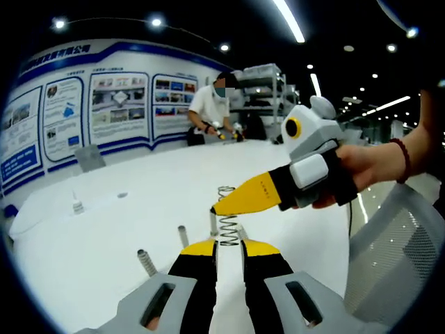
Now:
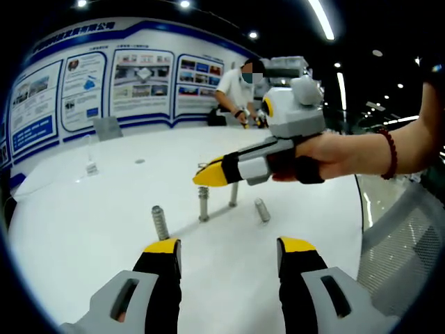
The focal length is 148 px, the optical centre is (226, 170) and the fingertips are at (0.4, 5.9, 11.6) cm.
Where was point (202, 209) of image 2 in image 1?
[183, 245]
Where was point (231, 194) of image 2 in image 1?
[211, 224]
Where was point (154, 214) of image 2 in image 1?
[139, 257]
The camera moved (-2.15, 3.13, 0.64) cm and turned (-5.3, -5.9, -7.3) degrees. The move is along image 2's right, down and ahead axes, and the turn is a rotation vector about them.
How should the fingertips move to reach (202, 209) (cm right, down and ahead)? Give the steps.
Same point in image 1: (183, 245)
Lens distortion: too large to triangulate
Estimated depth: about 21.7 cm
Right of the camera: about -3.5 cm
Down from the camera: about 5.9 cm
From the fingertips = (right, down, depth) - fingertips = (-3.5, 5.9, 21.7) - (0.4, 5.9, 11.6) = (-3.9, 0.0, 10.1) cm
Between the fingers? no
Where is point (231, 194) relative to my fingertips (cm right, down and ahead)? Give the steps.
Same point in image 1: (211, 224)
Lens distortion: too large to triangulate
Estimated depth: about 26.3 cm
Right of the camera: about 1.1 cm
Down from the camera: about 4.3 cm
From the fingertips = (right, down, depth) - fingertips = (1.1, 4.3, 26.3) - (0.4, 5.9, 11.6) = (0.7, -1.6, 14.7) cm
Between the fingers? no
